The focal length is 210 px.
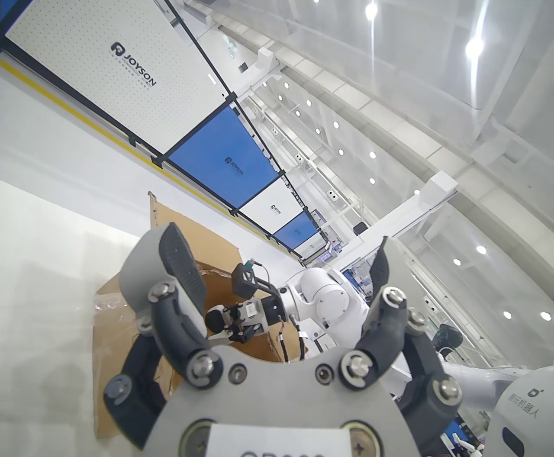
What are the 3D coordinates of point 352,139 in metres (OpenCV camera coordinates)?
(2.112, -2.651, 6.059)

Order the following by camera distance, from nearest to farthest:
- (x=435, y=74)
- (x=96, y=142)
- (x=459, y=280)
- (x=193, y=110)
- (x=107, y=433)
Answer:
1. (x=107, y=433)
2. (x=96, y=142)
3. (x=193, y=110)
4. (x=435, y=74)
5. (x=459, y=280)

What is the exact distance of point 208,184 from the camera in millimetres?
2910

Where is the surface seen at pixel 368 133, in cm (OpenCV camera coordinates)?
(240.1, -265.6, 566.3)

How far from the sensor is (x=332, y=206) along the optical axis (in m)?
6.80

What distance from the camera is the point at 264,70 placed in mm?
6214

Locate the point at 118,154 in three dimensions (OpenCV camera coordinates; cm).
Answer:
(-146.8, -67.1, 179.1)

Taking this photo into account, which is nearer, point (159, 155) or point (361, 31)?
point (159, 155)

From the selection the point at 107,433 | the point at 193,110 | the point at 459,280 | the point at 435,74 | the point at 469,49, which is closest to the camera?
the point at 107,433

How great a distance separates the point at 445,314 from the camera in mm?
5894

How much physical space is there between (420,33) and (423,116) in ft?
4.98

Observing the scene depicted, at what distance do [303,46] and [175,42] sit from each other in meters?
5.30

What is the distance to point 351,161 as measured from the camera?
6.81 m

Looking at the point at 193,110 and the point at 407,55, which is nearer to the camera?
the point at 193,110

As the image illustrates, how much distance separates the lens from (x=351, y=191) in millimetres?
6883

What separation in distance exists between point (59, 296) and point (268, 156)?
3.00 m

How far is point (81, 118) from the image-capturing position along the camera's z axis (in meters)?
1.62

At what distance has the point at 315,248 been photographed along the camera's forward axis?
597.1 cm

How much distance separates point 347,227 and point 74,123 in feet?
21.18

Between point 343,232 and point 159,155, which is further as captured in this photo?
point 343,232

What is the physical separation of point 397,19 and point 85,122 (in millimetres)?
5006

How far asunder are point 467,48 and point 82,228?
4.85m

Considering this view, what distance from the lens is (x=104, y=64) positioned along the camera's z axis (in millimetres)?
1526
